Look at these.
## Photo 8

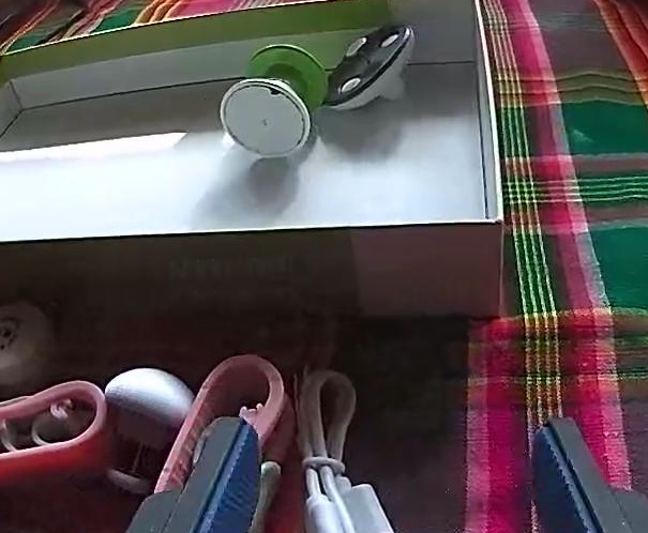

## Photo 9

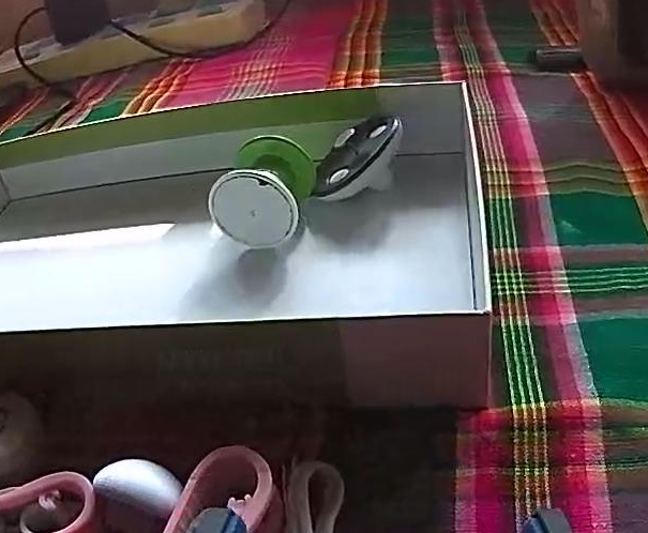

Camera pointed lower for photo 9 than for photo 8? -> no
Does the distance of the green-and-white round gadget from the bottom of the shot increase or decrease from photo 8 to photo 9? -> decrease
